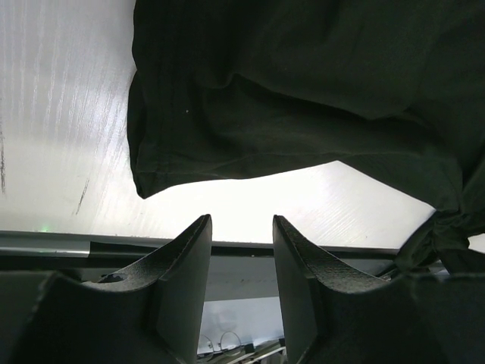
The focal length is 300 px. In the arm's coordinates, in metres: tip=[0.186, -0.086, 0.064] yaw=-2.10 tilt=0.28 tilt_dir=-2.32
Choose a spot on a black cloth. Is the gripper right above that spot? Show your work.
Black cloth: pixel (250, 89)
Where the gripper would land: (224, 167)
Gap right in the picture ≈ 0.016 m
Gap up in the picture ≈ 0.049 m
Picture right, in the arm's axes = (cos(yaw), sin(yaw)) = (cos(-2.10), sin(-2.10)) = (-0.505, -0.863)
Picture up, in the arm's axes = (-sin(yaw), cos(yaw)) = (0.863, -0.505)
Move = gap right * picture right + gap up * picture up = 0.016 * (-0.505, -0.863) + 0.049 * (0.863, -0.505) = (0.034, -0.039) m
New position = tip + move = (0.186, -0.086) + (0.034, -0.039) = (0.220, -0.125) m
Length of the move = sqrt(0.034^2 + (-0.039)^2) = 0.052 m
Lined up (within 0.02 m)? 0.052 >= 0.02, so no
